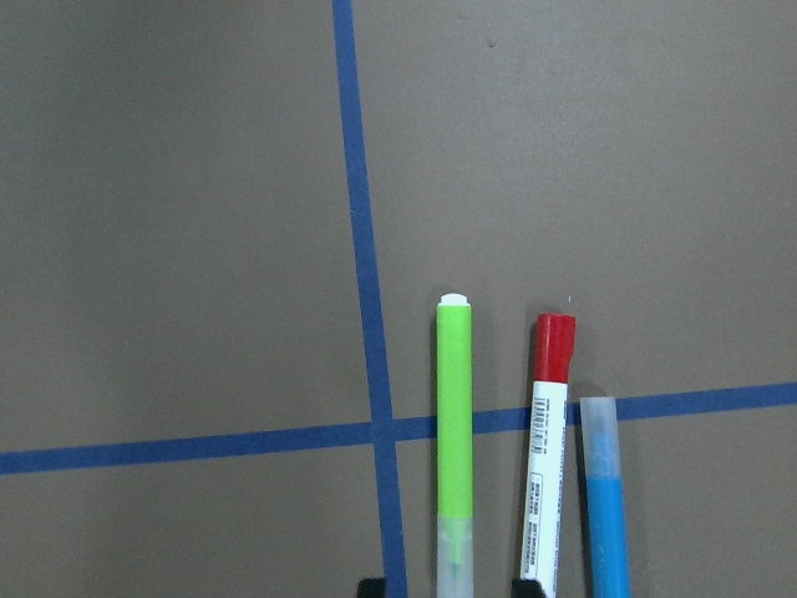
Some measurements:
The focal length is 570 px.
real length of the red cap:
1.2 inches
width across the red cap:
0.6 inches
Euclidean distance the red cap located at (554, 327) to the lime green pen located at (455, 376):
2.0 inches
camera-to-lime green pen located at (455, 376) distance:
10.1 inches
